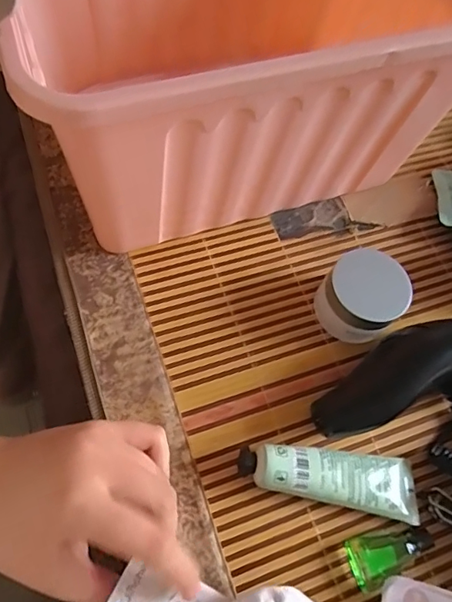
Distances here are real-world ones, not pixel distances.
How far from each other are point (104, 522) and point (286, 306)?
19.0 cm

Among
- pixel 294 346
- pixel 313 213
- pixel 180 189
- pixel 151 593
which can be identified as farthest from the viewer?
pixel 313 213

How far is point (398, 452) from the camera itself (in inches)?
13.25

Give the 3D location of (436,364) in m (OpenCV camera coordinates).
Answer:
(0.125, 0.037, 0.308)

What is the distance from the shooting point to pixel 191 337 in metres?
0.346

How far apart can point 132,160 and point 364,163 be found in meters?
0.187

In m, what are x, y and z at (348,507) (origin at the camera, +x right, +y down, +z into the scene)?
(0.073, 0.123, 0.316)

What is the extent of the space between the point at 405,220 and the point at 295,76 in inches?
8.58

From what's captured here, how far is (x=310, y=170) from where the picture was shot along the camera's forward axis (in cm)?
35.0

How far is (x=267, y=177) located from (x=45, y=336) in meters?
0.190

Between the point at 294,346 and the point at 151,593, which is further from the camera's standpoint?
the point at 294,346

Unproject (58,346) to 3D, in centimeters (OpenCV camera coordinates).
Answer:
(-11.4, 3.0, 34.0)

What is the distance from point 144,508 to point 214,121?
197 millimetres

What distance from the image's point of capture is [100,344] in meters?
0.332

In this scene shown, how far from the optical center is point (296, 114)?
27.5 centimetres

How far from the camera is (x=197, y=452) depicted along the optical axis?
0.318 meters

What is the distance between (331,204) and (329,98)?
0.455ft

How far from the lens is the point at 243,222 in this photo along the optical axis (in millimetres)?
385

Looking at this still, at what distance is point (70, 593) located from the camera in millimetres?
267

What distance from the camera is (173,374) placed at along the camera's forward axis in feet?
1.094

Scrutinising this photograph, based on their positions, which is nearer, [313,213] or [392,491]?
[392,491]

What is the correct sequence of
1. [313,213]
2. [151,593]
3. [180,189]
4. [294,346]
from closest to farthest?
[151,593], [180,189], [294,346], [313,213]
